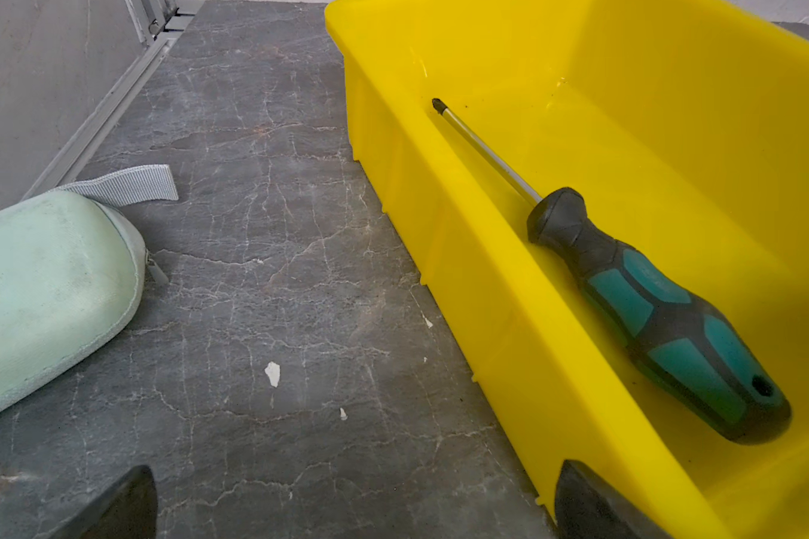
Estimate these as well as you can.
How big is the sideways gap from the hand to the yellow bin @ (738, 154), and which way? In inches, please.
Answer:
right by 7
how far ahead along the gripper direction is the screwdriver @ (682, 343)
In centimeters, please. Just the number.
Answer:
5
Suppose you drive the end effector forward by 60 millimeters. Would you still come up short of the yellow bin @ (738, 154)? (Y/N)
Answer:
Y
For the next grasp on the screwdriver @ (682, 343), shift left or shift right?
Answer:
right
